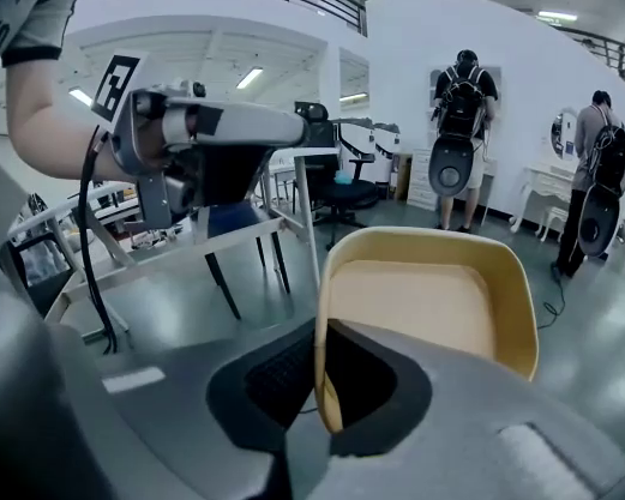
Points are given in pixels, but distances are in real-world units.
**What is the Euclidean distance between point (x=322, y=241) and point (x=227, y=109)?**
1.4 m.

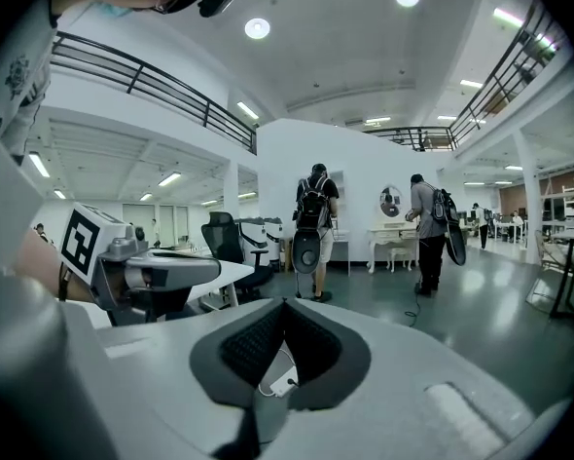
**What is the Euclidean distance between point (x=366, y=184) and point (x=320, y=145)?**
1.2 m.

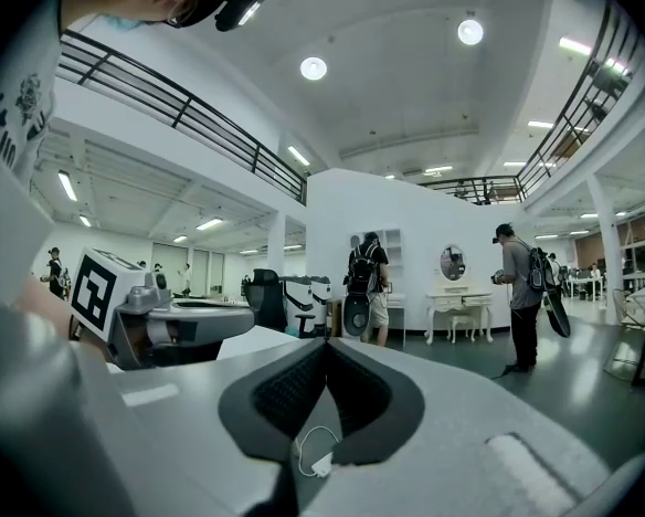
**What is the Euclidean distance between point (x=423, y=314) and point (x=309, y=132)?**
5.3 m.

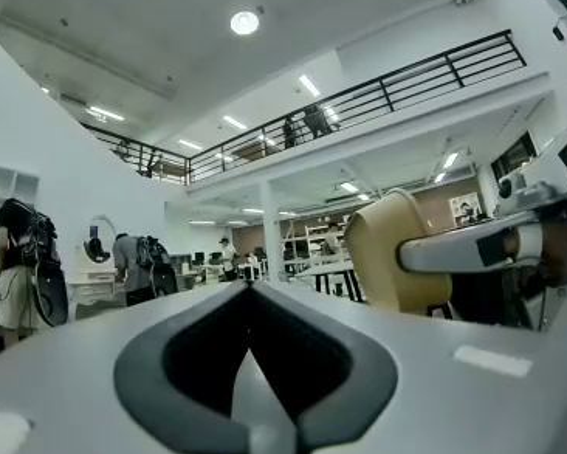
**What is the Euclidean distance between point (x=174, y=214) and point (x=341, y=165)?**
4.7 m.

